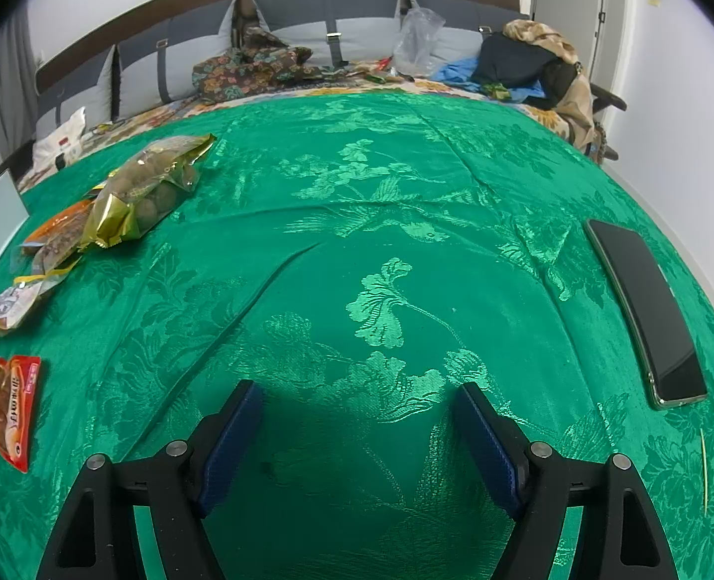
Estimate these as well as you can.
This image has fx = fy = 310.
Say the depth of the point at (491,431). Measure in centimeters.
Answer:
About 7.8 centimeters
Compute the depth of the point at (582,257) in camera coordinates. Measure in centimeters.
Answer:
About 17.4 centimeters
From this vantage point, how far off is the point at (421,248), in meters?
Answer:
About 0.175 meters
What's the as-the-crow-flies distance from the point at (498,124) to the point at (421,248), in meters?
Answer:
About 0.323 meters
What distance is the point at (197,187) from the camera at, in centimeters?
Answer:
About 23.2 centimeters
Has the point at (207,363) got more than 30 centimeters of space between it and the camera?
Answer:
Nope
